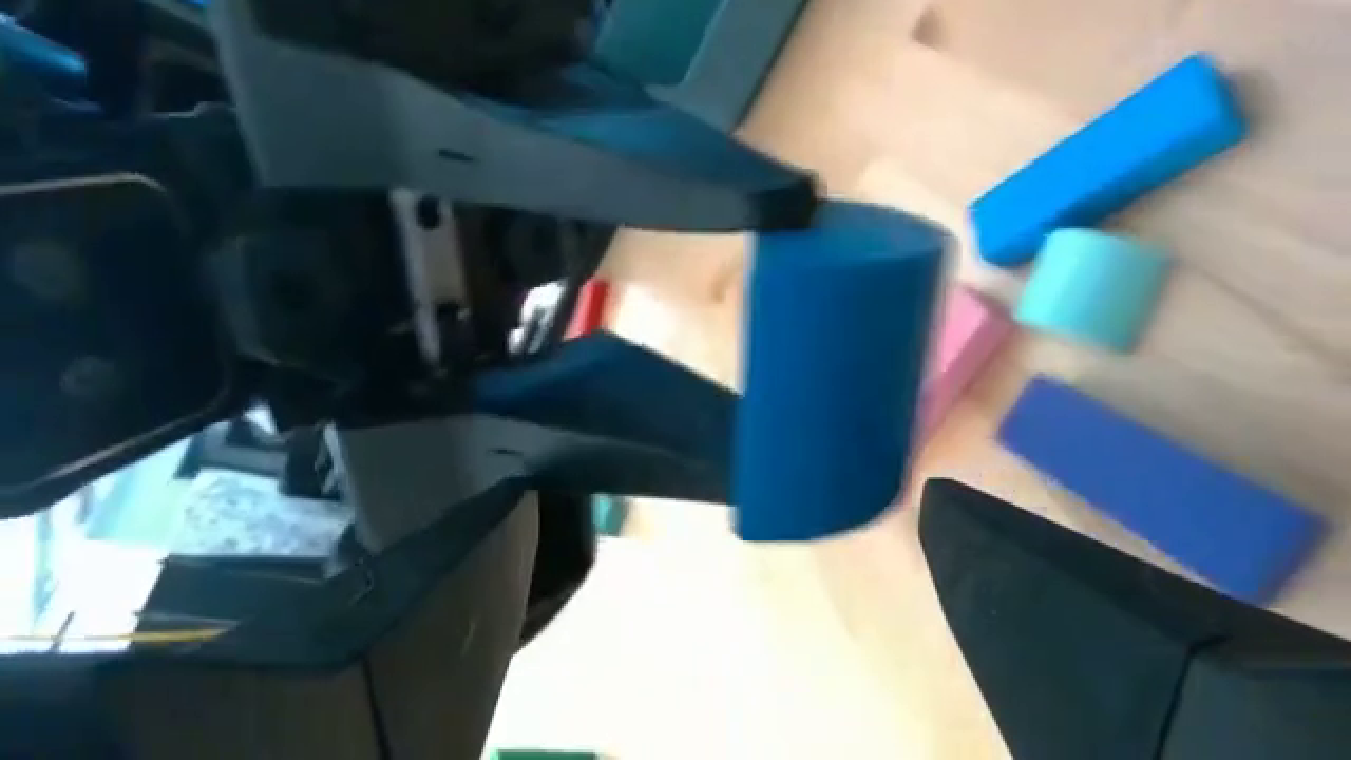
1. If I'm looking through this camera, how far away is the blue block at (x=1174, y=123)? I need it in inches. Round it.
About 7 inches.
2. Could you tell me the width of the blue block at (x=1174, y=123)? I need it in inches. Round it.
1 inch, roughly.
